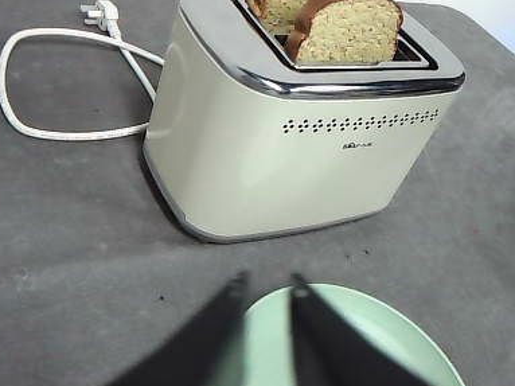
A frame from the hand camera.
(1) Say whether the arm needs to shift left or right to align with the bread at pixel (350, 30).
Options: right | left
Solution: right
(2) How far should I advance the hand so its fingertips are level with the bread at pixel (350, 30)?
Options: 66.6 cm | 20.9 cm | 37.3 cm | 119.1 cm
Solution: 37.3 cm
